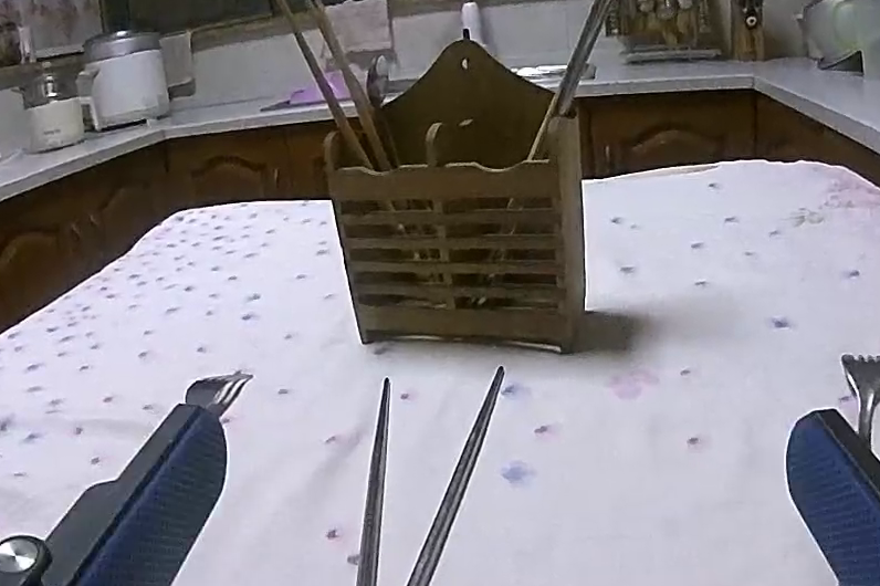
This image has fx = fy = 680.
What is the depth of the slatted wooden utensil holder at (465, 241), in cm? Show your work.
Real size ≈ 18.8 cm
Edges: (450, 47), (459, 340)
Apparent size = √((459 - 450)² + (340 - 47)²) = 293 px
Distance = focal length · real size / apparent size = 680 · 18.8 / 293 = 43.6 cm
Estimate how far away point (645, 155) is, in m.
1.432
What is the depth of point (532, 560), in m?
0.236
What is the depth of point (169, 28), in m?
2.234
